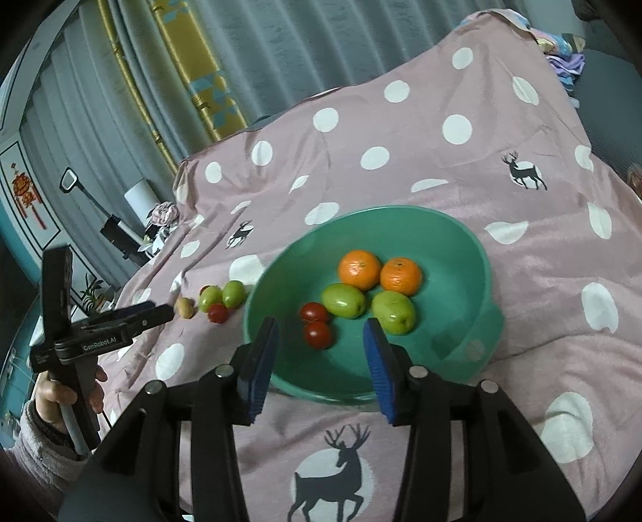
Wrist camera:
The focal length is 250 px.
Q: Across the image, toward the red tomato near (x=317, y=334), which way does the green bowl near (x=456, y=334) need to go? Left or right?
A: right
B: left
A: B: left
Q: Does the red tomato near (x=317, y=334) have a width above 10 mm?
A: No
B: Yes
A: B: Yes
